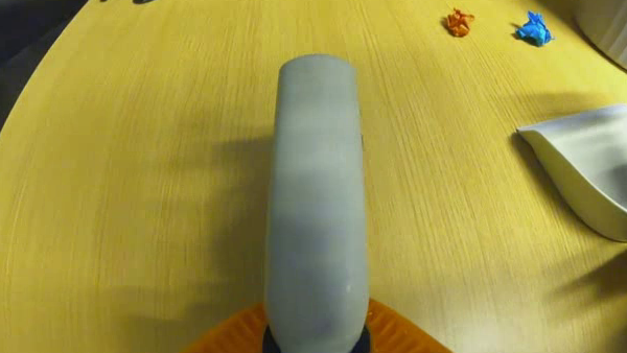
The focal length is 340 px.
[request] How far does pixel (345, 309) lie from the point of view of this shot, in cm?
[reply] Somewhere near 10.7 cm.
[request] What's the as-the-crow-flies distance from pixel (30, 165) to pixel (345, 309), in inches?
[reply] About 13.0 in apart.
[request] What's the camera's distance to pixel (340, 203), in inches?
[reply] Pixel (340, 203) sits about 4.8 in away.
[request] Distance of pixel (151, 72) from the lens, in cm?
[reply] Somewhere near 29.6 cm.
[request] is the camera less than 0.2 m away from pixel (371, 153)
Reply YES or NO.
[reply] NO
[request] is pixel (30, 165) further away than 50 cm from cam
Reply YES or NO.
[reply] NO
